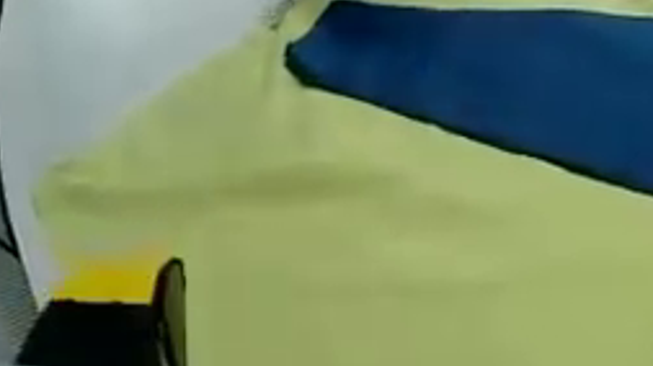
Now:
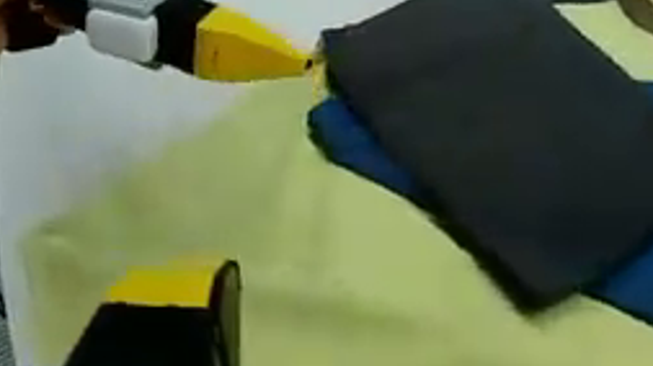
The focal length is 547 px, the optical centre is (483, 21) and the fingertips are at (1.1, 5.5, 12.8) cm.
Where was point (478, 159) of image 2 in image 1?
[424, 72]
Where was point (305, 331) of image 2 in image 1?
[293, 204]
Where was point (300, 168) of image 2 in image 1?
[279, 89]
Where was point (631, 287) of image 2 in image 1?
[549, 144]
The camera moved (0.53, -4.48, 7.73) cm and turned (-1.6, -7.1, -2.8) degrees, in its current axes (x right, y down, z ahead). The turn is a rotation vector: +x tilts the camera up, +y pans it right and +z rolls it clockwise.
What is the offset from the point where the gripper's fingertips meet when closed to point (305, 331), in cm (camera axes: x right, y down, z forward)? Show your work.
In image 1: (293, 204)
Lens distortion: too large to triangulate
Depth ~ 18.3 cm
Right of the camera ~ -7.0 cm
Down from the camera ~ 12.3 cm
Offset = (right, down, depth) - fingertips = (-7.0, 12.3, 18.3) - (1.1, 5.5, 12.8) = (-8.1, 6.8, 5.5) cm
Between the fingers? no
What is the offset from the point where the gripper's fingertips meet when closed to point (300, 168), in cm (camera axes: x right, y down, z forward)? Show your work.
In image 1: (279, 89)
Lens distortion: large, but it has little effect on this depth
Without the rotation = (279, 89) rotated by (1.6, 7.1, 2.8) degrees = (351, 63)
Shift in y = 63 - 168 = -105 px
Pixels from centre = 63 - 21 = 42 px
Depth = (focal length * move down - pixels from centre * move ahead) / shift = (547 * (-4.48) - 42 * 7.73) / (-105) = (-2450.56 - 324.66) / (-105) = -2775.22 / (-105) = 26.4 cm
Right of the camera ~ -9.5 cm
Down from the camera ~ 7.7 cm
Offset = (right, down, depth) - fingertips = (-9.5, 7.7, 26.4) - (1.1, 5.5, 12.8) = (-10.6, 2.2, 13.6) cm
Between the fingers? no
